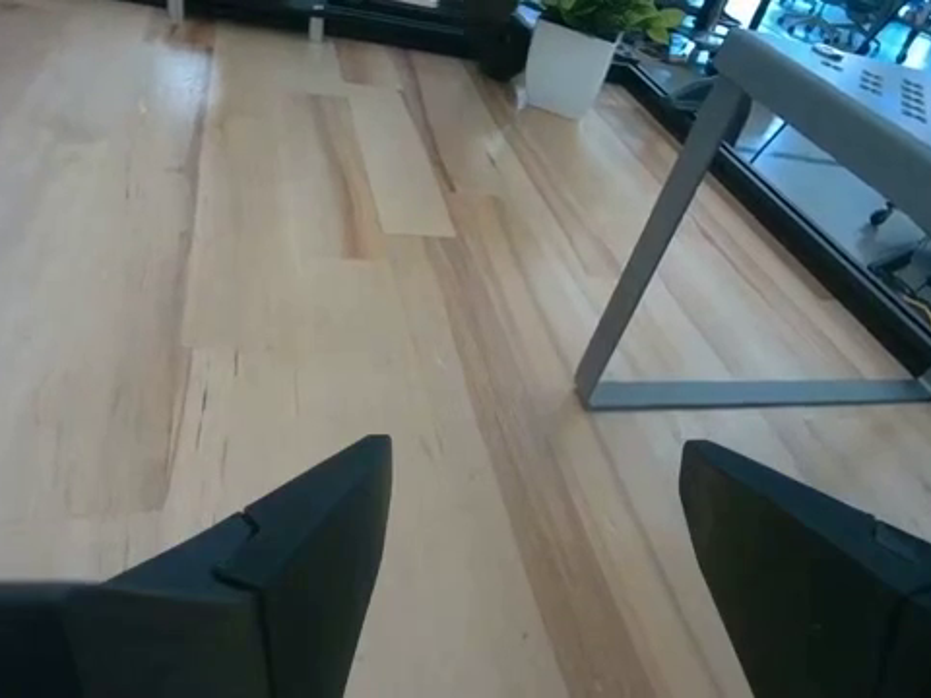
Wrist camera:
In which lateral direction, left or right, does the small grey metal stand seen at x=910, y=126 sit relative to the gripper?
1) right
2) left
1
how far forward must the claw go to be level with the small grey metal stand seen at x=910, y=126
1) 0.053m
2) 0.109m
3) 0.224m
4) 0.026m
1
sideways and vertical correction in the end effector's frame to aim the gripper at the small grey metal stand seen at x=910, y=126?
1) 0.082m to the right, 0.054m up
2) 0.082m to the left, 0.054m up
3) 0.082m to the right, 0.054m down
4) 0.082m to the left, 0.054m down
1
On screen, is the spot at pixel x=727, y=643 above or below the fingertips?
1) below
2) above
1
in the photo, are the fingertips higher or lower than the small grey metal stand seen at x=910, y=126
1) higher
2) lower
2
